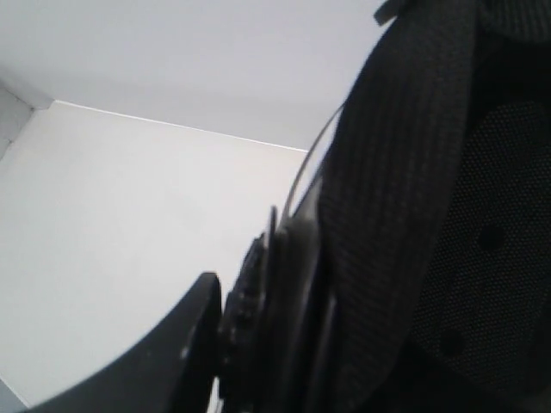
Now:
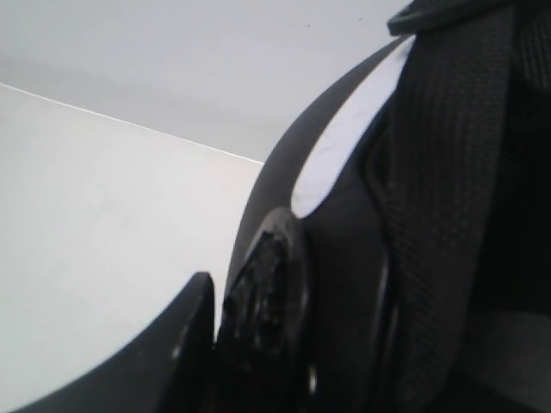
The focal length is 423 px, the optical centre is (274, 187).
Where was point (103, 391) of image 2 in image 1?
on the gripper
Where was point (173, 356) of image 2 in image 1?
on the gripper
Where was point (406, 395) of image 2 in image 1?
on the gripper
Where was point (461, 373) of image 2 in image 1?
on the gripper
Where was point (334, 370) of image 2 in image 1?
on the gripper
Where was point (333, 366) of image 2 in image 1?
on the gripper
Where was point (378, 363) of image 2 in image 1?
on the gripper
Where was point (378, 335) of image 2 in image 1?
on the gripper
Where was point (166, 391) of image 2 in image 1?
on the gripper
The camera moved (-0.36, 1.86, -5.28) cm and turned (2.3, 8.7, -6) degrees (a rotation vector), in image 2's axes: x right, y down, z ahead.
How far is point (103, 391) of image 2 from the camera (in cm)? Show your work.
Match in image 1: it moves with the camera, so can't triangulate
Estimated depth ~ 6.3 cm
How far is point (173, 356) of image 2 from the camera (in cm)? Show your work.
Match in image 1: it moves with the camera, so can't triangulate
Estimated depth ~ 7.7 cm
